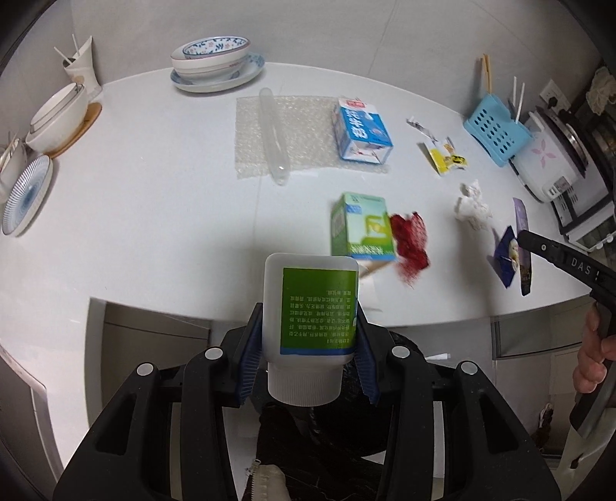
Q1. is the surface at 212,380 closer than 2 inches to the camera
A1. no

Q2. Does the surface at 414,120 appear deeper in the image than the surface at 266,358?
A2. yes

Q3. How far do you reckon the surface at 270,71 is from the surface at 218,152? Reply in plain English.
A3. Around 11.1 inches.

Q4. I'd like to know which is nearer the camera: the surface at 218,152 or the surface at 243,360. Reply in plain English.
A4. The closer one is the surface at 243,360.

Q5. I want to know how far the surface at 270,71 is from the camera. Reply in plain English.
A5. 15.7 inches or so.

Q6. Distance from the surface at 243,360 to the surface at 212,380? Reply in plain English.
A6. ~0.5 inches

